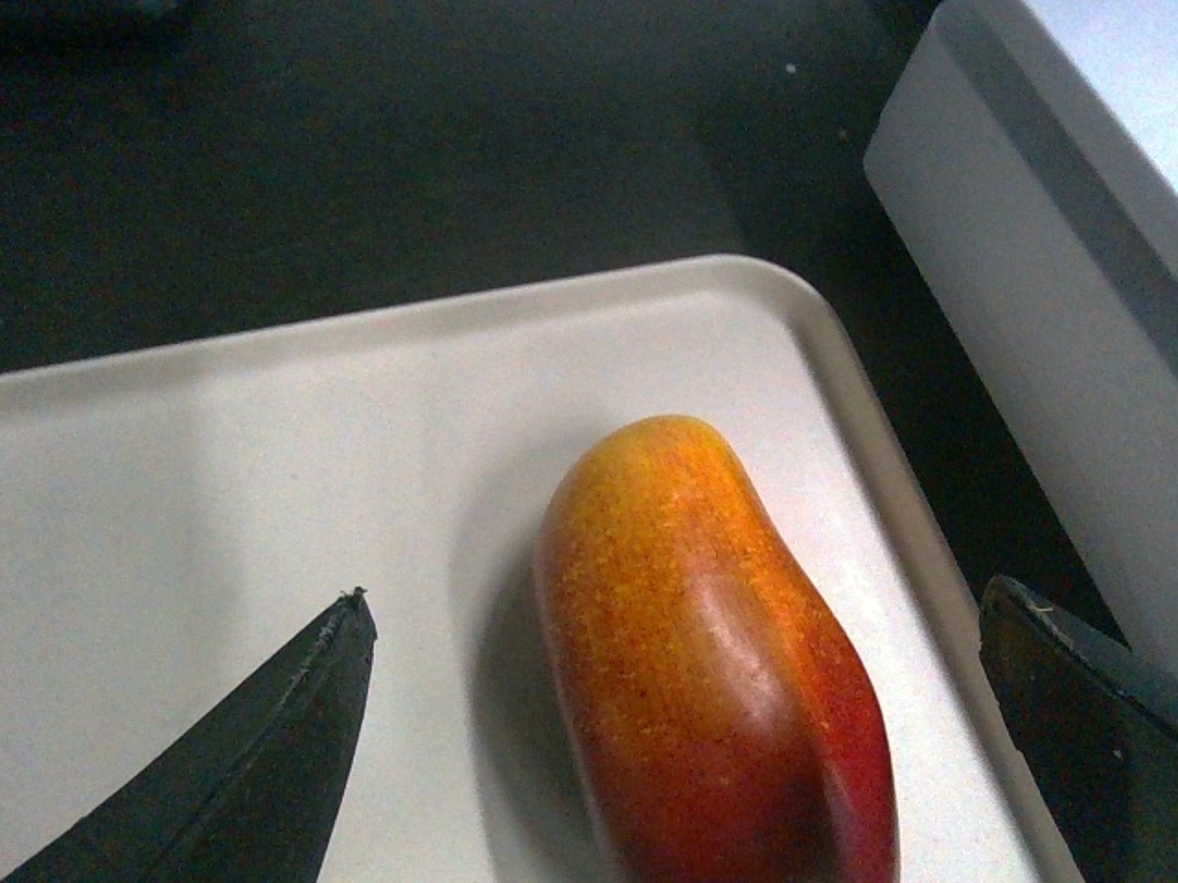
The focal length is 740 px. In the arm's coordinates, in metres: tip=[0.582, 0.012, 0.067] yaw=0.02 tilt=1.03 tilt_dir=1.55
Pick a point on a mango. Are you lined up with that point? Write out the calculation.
Mango: pixel (711, 665)
Spot straight below the gripper: (652, 671)
Offset right in the image ≈ 0.009 m
Offset up in the image ≈ 0.000 m
Image right, in the arm's axes = (cos(yaw), sin(yaw)) = (cos(0.02), sin(0.02)) = (1.000, 0.020)
Image up, in the arm's axes = (-sin(yaw), cos(yaw)) = (-0.020, 1.000)
Move = offset right × image right + offset up × image up = 0.009 × (1.000, 0.020) + 0.000 × (-0.020, 1.000) = (0.009, 0.000) m
Target = tip + move = (0.582, 0.012) + (0.009, 0.000) = (0.591, 0.012) m
Distance to move = √(0.009² + 0.000²) = 0.009 m
Lined up (within 0.02 m)? 0.009 < 0.02, so yes
